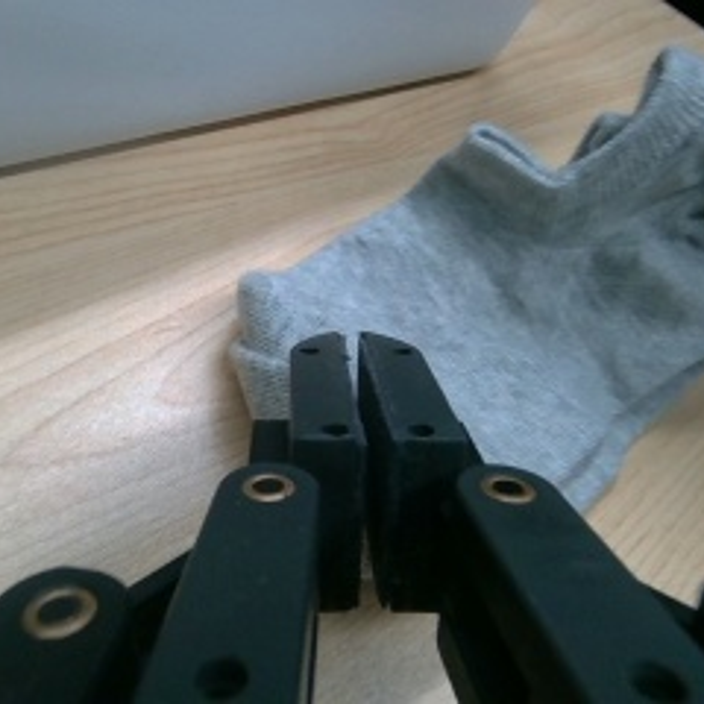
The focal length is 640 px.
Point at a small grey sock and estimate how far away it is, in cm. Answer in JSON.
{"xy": [535, 271], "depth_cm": 16.0}
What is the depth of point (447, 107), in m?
0.237
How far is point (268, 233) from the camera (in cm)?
16.5
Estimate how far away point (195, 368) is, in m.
0.133
